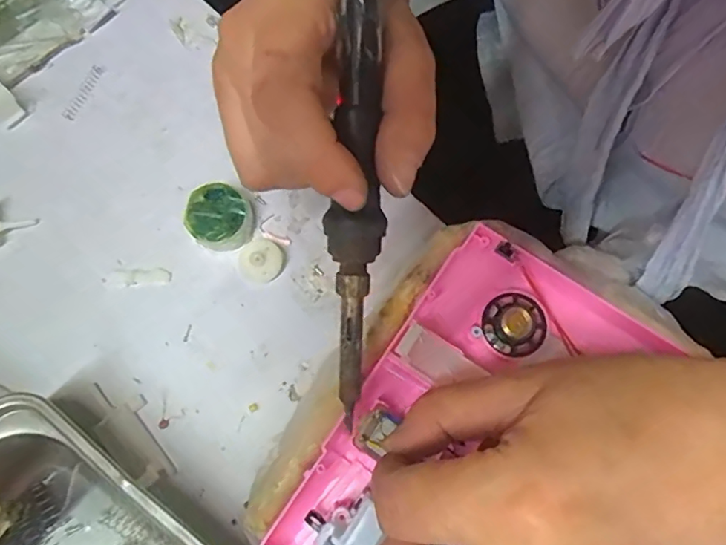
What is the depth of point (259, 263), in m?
0.276
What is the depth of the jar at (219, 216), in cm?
28.1
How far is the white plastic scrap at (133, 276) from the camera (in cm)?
27.9
